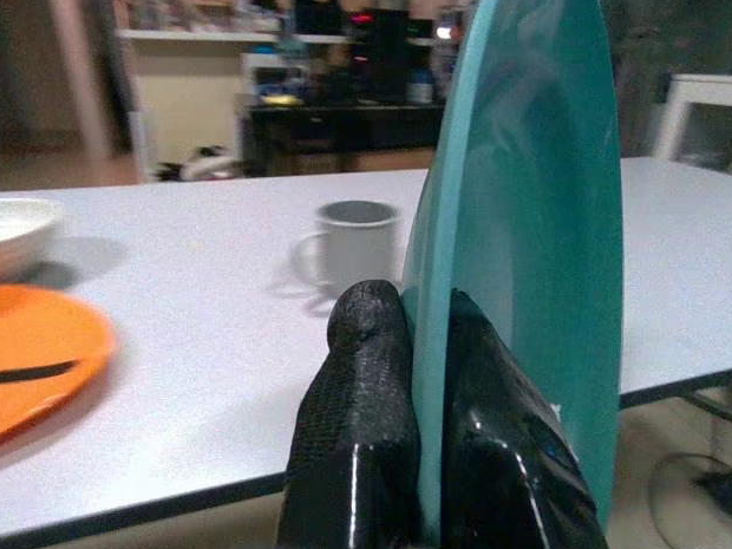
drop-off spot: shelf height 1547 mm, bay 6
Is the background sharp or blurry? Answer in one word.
Blurry
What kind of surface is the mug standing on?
a white tabletop
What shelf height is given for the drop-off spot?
1547 mm
Can you tell how far the plate at x=530, y=226 is from the camera (inches)?
6.7 inches
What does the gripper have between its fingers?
a teal plate
Find the distance between the spot at x=616, y=285 and the camera. Give it in inches.
7.7 inches
What's the distance to the spot at x=402, y=363 from the camera position (inches)?
2.6 inches
